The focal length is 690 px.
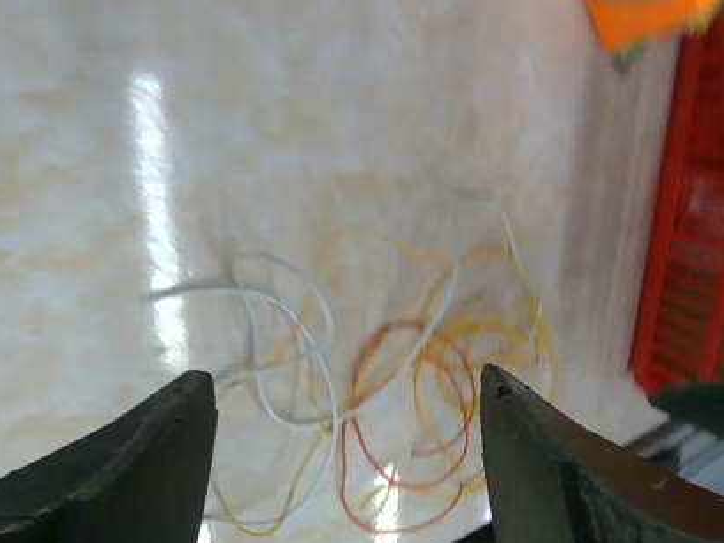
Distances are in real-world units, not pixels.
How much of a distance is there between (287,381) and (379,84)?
15.1cm

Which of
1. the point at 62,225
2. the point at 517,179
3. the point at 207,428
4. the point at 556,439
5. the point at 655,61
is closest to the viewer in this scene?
the point at 556,439

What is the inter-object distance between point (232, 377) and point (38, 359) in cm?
8.9

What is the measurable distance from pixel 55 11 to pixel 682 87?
0.41 metres

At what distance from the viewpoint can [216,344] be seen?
1.023 ft

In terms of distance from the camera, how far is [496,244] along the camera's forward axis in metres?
0.42

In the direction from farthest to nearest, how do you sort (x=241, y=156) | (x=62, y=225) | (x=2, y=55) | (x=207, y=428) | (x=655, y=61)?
(x=655, y=61), (x=241, y=156), (x=62, y=225), (x=2, y=55), (x=207, y=428)

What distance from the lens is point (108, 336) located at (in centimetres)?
27.9

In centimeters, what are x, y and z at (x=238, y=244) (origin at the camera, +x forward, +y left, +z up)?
(30.6, 5.5, 1.2)

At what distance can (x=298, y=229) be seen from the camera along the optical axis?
0.32m

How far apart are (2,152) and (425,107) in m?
0.20

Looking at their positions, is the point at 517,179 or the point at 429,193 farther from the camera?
the point at 517,179

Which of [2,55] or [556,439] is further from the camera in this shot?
[2,55]

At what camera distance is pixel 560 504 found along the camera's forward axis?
0.298 feet

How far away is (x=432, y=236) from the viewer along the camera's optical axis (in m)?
0.38

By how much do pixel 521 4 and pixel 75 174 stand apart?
0.827 ft

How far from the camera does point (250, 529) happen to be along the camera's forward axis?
352mm

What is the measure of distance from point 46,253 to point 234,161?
8.5 cm

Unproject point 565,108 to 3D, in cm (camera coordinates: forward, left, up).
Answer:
(42.3, -12.2, 9.8)

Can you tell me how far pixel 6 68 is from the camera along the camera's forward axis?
23.3 cm

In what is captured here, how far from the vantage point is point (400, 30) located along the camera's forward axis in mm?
333

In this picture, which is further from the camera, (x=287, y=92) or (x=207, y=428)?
(x=287, y=92)

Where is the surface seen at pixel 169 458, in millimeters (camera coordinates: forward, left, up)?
(110, 31, -30)
